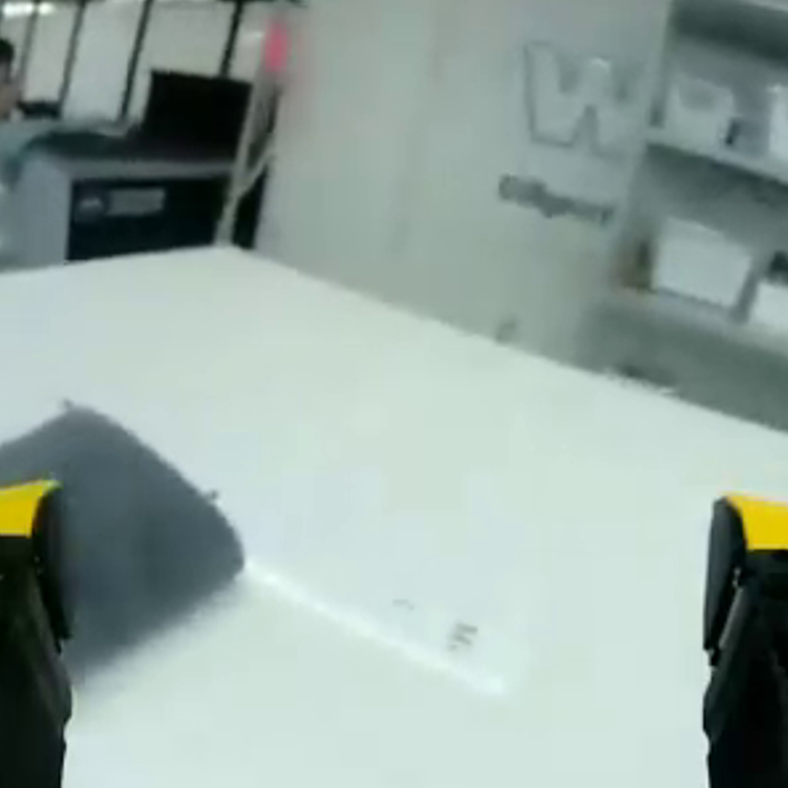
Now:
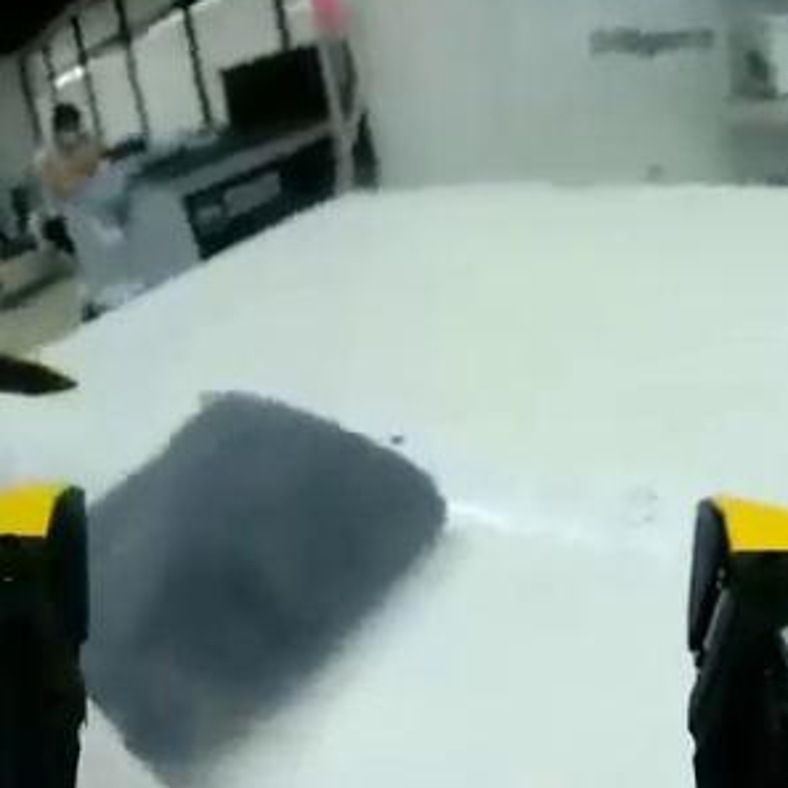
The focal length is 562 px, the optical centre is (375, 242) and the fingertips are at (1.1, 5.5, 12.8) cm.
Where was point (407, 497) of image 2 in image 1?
[213, 544]
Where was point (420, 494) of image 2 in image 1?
[225, 546]
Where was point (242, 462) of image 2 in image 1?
[87, 474]
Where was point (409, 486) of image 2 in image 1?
[218, 536]
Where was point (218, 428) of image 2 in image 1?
[75, 437]
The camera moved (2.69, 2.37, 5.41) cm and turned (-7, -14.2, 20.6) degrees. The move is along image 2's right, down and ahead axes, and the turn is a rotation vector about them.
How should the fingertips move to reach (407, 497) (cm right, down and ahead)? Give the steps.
Match in image 1: (213, 544)
Lens distortion: too large to triangulate
Depth by eye ≈ 26.3 cm
Right of the camera ≈ 1.6 cm
Down from the camera ≈ 12.9 cm
Offset = (right, down, depth) − fingertips = (1.6, 12.9, 26.3) − (1.1, 5.5, 12.8) = (0.5, 7.4, 13.5) cm
Between the fingers? no
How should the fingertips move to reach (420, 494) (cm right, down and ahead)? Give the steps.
Match in image 1: (225, 546)
Lens distortion: too large to triangulate
Depth by eye ≈ 26.7 cm
Right of the camera ≈ 2.3 cm
Down from the camera ≈ 12.9 cm
Offset = (right, down, depth) − fingertips = (2.3, 12.9, 26.7) − (1.1, 5.5, 12.8) = (1.2, 7.4, 13.9) cm
Between the fingers? no
